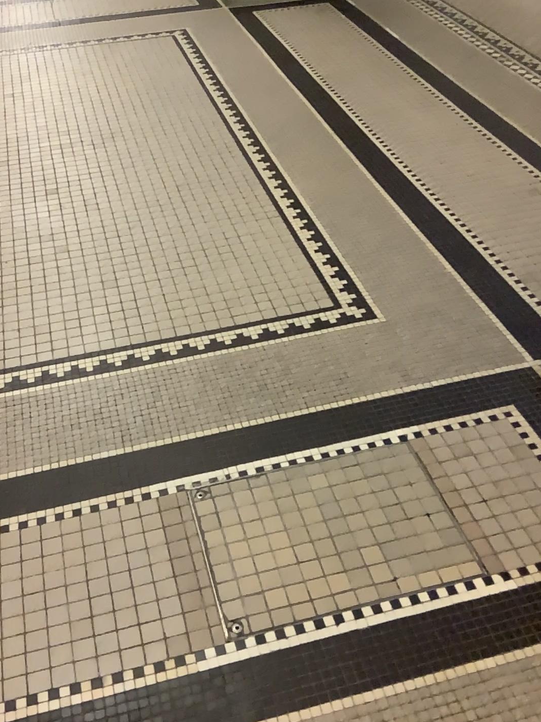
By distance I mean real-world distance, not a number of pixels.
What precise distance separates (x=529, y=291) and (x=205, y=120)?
174 centimetres

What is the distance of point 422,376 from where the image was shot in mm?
2180

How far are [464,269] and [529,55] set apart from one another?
207cm

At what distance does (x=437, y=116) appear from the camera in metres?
3.51

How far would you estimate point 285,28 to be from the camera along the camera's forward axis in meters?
4.51

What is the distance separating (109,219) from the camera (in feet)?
9.44

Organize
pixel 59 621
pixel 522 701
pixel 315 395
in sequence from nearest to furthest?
pixel 522 701 < pixel 59 621 < pixel 315 395

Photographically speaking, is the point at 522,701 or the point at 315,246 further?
the point at 315,246

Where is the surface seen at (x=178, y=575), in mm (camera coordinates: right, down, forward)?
(-193, 446, 1713)

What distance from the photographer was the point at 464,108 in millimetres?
3567

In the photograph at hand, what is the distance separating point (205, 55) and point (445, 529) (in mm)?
3182

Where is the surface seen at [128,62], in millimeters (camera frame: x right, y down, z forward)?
(-742, -1558, 4134)

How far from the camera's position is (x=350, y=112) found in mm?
3551

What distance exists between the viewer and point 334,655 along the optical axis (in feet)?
5.14

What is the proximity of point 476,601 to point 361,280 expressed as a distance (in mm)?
1150

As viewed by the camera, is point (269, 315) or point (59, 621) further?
point (269, 315)

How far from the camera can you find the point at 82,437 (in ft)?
6.66

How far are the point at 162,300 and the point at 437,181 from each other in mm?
1208

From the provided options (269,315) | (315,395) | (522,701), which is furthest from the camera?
(269,315)

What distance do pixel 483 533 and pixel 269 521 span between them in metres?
0.46

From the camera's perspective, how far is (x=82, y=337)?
2349 millimetres

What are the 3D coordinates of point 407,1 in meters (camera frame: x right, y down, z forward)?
(0.84, -2.20, 4.87)

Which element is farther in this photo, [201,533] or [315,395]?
[315,395]
